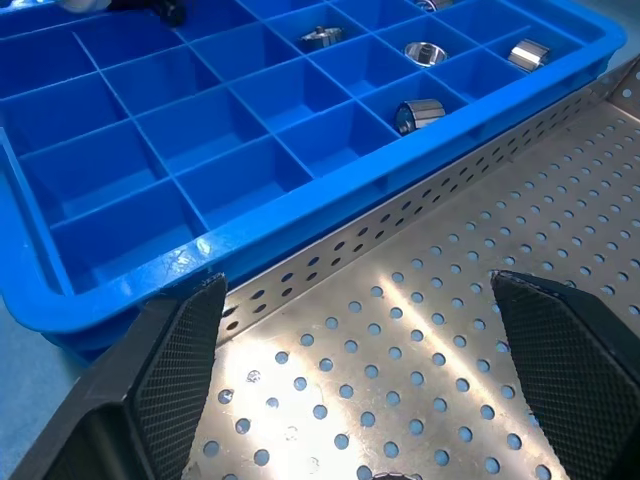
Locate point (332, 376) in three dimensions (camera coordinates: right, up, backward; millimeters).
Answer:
(8, -66, -192)

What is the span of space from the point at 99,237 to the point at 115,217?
0.042 feet

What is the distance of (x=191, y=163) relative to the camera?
244mm

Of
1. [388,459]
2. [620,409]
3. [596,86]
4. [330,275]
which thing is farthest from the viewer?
[596,86]

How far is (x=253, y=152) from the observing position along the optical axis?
0.702 feet

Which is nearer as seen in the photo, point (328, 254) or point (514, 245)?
point (328, 254)

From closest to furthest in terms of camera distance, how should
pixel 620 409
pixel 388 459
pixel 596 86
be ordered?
pixel 620 409, pixel 388 459, pixel 596 86

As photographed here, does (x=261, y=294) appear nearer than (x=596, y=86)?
Yes

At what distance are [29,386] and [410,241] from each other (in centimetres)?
20.7

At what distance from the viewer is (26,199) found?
0.543 feet

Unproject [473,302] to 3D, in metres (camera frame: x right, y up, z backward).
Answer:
(0.088, -0.034, -0.219)

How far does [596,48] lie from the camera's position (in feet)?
0.831

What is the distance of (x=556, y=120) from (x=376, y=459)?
0.859 ft

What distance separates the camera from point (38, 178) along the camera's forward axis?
0.203 m

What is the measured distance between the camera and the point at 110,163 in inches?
8.81

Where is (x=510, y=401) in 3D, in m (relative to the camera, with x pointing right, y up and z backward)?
(0.095, -0.079, -0.191)

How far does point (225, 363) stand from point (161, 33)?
0.782 feet

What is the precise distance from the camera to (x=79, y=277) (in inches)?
7.47

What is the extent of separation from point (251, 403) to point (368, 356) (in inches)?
2.40

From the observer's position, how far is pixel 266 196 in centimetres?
23.5

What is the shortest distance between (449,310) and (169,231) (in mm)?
159

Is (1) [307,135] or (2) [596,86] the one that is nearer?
(1) [307,135]

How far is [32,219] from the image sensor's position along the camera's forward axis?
0.161 meters
